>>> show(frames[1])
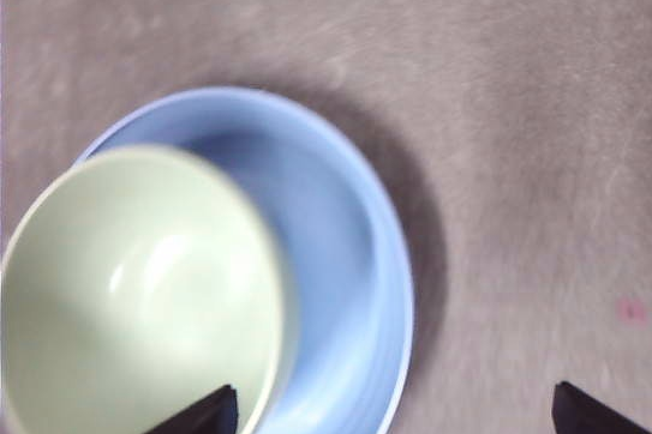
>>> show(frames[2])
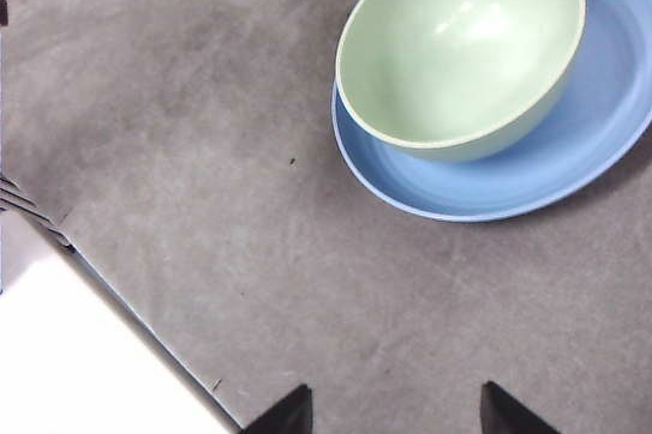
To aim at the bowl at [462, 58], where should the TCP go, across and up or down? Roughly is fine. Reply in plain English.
4 centimeters right and 7 centimeters up in the gripper's own frame.
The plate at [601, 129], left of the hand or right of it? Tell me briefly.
Right, that's it.
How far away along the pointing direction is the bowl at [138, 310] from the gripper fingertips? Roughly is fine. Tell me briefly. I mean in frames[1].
About 15 centimeters along the axis.
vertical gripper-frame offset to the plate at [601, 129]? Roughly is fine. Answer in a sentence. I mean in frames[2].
That's 4 centimeters up, gripper frame.
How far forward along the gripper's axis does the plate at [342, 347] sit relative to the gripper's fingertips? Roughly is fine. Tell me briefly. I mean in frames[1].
11 centimeters or so.
